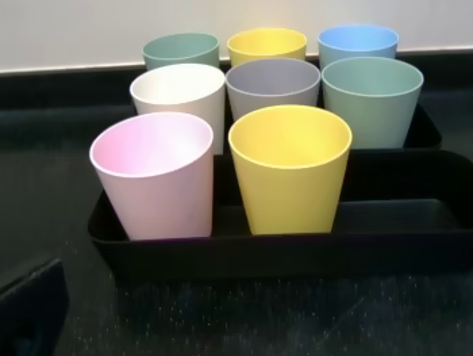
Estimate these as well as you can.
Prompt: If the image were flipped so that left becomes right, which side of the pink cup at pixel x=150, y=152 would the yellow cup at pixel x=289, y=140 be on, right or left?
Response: left

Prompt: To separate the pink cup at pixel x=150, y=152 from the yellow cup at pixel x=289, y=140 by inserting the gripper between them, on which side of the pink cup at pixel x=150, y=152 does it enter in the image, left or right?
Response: right

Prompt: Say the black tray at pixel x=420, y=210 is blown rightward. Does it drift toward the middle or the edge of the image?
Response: the edge

